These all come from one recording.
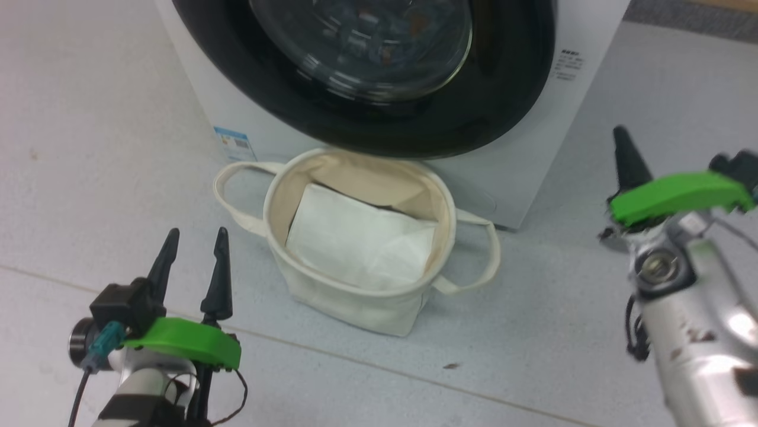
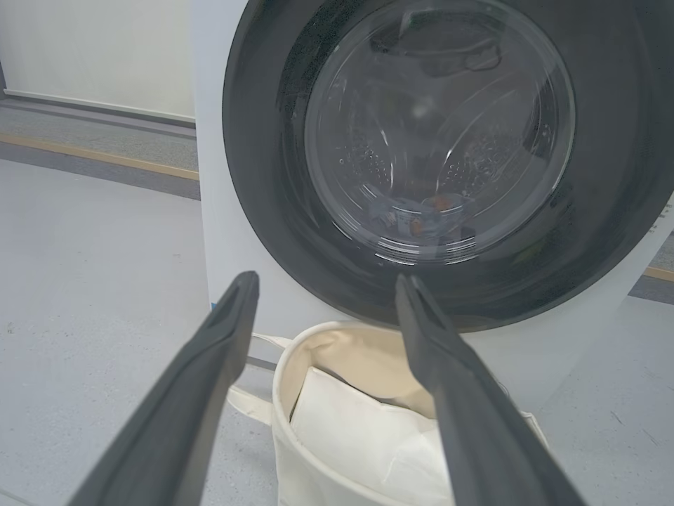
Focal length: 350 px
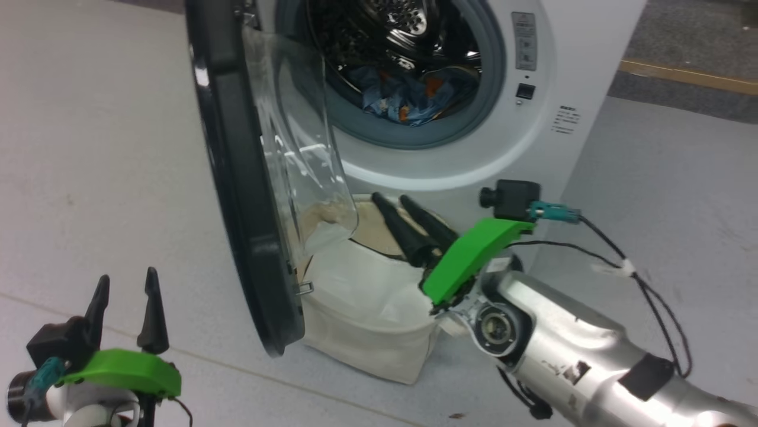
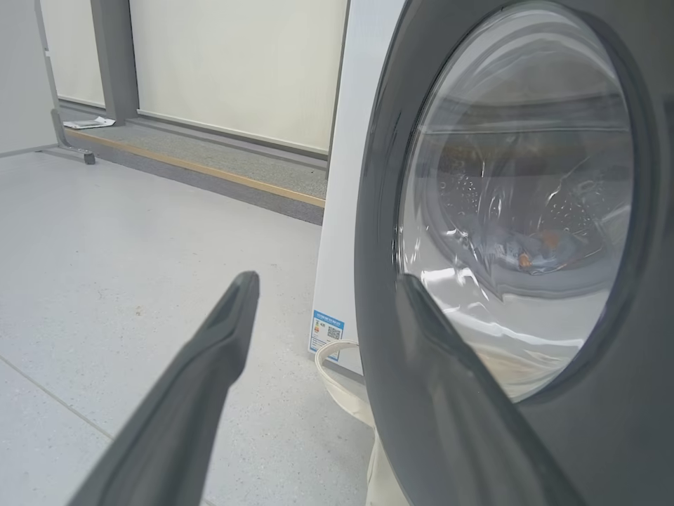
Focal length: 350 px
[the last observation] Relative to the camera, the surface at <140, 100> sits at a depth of 2042 millimetres.
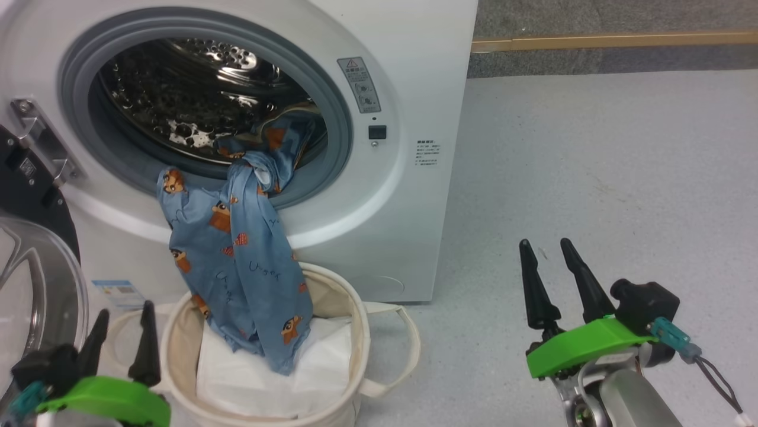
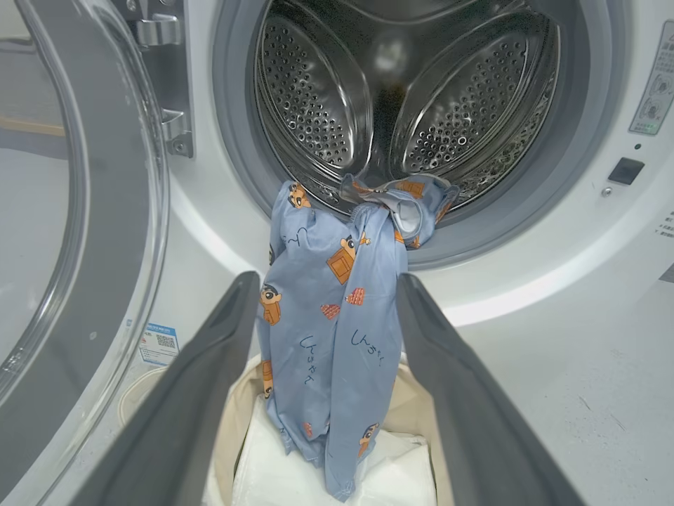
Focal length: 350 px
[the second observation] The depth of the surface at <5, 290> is 826 millimetres.
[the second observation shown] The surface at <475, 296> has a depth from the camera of 444 millimetres.
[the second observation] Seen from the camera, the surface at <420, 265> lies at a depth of 482 millimetres.
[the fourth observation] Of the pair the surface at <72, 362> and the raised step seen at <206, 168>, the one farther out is the raised step seen at <206, 168>.
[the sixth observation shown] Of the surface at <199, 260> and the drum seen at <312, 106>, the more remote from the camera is the drum seen at <312, 106>.
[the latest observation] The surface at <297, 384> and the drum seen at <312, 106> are 498 millimetres apart.
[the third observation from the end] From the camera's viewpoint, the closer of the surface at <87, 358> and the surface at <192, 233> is the surface at <87, 358>.
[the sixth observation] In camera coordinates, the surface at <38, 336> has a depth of 232 millimetres.
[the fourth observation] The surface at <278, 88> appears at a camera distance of 1651 millimetres.
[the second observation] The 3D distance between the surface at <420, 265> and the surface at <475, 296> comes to 82 millimetres.
